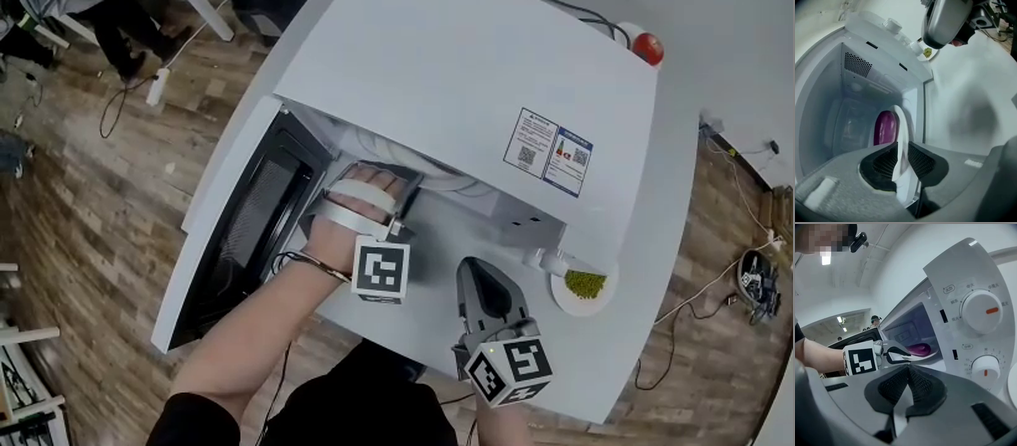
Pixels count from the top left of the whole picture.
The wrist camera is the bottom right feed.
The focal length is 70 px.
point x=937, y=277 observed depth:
6 centimetres
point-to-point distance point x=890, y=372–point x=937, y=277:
14 centimetres
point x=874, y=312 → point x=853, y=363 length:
265 centimetres
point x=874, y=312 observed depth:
235 centimetres
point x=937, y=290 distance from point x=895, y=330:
36 centimetres
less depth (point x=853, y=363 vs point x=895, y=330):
Point x=853, y=363
